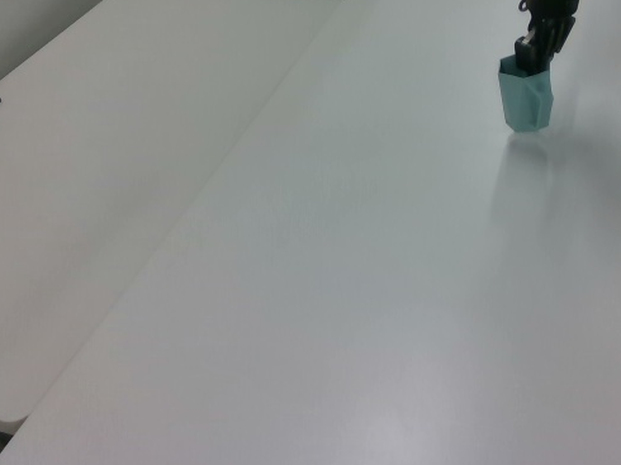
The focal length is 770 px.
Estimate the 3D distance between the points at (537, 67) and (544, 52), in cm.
3.0
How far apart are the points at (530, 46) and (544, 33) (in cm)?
3.7
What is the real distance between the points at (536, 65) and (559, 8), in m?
0.11
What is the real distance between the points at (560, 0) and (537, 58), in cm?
10.0
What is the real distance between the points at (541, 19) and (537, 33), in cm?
2.4
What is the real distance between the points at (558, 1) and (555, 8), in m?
0.01
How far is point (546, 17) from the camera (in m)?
1.12
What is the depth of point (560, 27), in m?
1.16
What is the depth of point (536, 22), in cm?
112.9
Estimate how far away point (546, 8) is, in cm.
110.7
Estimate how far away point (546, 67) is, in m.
1.21
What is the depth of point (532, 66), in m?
1.20
